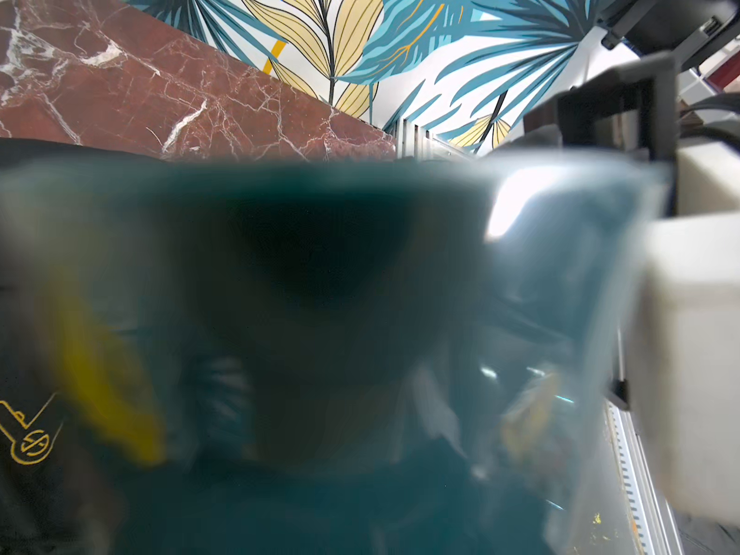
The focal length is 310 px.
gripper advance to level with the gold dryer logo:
0.11 meters.
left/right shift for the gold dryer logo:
0.24 meters to the left.
